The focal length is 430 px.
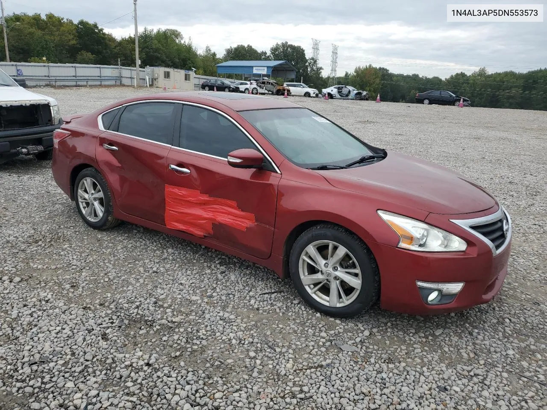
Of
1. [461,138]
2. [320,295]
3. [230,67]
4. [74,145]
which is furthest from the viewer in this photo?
[230,67]

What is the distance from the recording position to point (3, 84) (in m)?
8.02

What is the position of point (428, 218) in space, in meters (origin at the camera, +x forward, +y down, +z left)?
(2.85, 0.09, -1.03)

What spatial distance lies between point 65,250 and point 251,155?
234 centimetres

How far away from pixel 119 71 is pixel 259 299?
144 feet

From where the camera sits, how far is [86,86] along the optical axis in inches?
1479

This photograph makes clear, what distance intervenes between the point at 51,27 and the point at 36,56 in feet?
47.0

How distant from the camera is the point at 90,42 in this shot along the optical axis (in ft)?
256

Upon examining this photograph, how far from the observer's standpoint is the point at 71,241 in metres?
4.59

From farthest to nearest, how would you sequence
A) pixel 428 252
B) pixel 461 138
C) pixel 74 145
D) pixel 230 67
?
pixel 230 67 > pixel 461 138 > pixel 74 145 > pixel 428 252

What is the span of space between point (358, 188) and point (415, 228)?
0.49 meters

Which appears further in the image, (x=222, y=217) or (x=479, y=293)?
(x=222, y=217)

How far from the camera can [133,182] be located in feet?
14.0

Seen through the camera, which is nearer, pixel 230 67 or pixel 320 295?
pixel 320 295

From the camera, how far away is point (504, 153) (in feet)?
37.0

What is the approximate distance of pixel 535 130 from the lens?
1712 centimetres

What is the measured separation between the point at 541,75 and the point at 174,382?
9529 cm

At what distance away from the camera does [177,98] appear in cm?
420

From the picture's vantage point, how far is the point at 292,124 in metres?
4.00

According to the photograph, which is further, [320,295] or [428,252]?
[320,295]

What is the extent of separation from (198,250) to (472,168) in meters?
6.94

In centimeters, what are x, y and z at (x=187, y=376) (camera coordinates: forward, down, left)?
(263, 105, 52)

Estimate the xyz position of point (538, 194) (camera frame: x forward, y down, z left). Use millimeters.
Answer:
(7207, -169, -4452)
